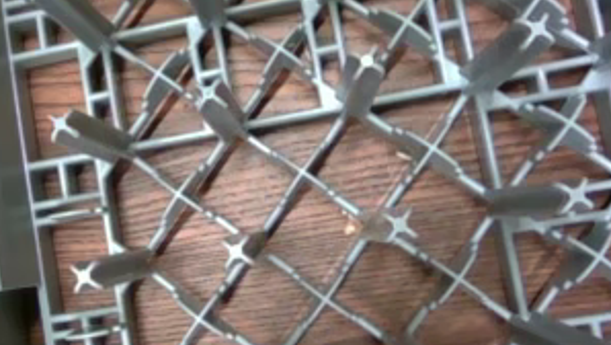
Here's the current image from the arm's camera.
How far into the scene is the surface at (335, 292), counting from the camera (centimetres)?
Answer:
29.6 cm
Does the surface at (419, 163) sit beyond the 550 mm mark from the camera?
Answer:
No
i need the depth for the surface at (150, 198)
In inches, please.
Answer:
11.9 in
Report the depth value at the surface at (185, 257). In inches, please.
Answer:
11.9 in
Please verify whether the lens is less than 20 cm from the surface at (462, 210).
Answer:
No
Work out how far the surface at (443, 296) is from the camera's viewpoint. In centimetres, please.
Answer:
27.5 cm
